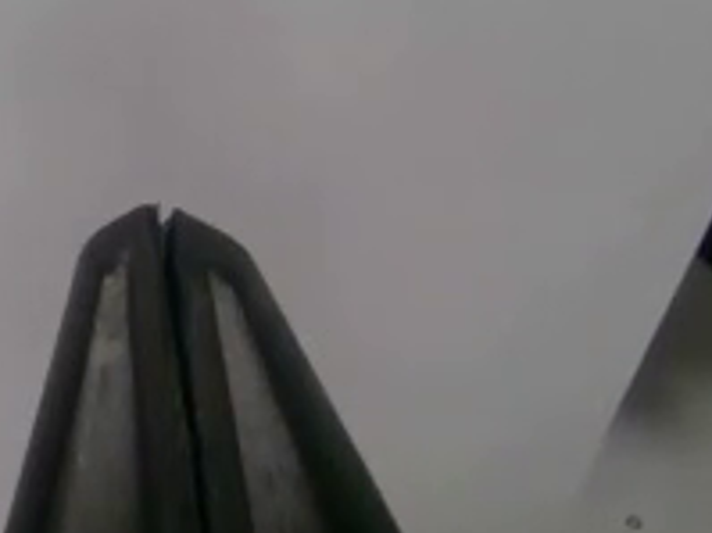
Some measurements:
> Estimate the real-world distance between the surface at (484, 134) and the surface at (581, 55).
About 0.029 m
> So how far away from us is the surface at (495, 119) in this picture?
About 0.310 m
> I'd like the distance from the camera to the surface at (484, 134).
About 0.313 m
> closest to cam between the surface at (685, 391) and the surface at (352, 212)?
The surface at (352, 212)
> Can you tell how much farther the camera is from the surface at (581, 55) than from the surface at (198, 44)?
About 0.043 m
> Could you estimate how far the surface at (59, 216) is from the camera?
About 0.280 m
